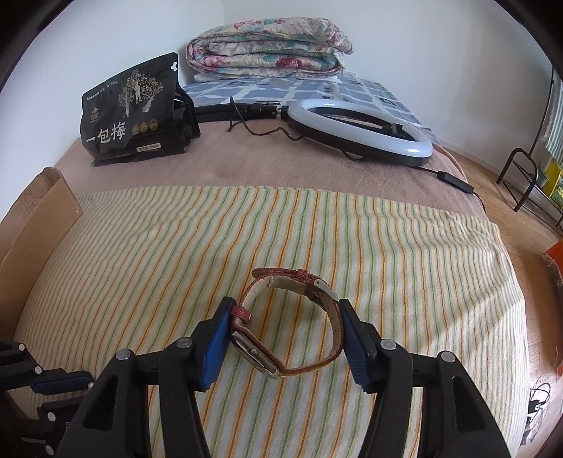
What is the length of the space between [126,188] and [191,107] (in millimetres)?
153

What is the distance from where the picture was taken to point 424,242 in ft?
0.543

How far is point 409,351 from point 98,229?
0.304 metres

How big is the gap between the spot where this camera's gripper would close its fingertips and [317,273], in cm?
3.3

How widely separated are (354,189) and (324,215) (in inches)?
2.41

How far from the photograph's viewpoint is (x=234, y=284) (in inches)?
5.59

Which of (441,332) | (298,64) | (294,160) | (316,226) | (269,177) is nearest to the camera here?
(441,332)

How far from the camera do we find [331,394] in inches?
3.92

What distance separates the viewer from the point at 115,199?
7.89 inches

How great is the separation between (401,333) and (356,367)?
2.46 inches

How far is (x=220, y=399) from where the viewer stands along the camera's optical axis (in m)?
0.097

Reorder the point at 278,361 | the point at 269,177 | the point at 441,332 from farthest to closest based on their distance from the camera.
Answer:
the point at 269,177 → the point at 441,332 → the point at 278,361

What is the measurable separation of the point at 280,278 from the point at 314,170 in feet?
0.527

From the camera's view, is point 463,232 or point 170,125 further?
point 170,125

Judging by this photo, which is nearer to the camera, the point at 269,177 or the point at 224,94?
the point at 269,177

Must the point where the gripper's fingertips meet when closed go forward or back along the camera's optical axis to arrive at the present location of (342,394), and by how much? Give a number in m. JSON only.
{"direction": "back", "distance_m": 0.030}

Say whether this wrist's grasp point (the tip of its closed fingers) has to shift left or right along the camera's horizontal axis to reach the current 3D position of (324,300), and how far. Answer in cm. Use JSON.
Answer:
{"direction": "right", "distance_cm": 2.1}

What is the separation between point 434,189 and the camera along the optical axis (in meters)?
0.227

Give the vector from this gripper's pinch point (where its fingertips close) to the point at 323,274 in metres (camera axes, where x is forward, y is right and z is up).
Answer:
(0.018, 0.027, 0.016)

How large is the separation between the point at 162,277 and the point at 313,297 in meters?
0.110

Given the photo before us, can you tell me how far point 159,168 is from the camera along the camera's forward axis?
0.245 m

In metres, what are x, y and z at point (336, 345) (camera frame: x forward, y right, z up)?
(0.099, 0.027, -0.051)

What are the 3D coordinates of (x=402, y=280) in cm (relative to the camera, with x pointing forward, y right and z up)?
(14.3, 8.8, -2.7)

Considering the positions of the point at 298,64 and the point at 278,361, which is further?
the point at 298,64

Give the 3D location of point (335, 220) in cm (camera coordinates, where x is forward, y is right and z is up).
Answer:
(17.8, 4.4, 2.0)

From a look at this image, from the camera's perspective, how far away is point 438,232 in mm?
176

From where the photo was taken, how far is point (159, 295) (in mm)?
134
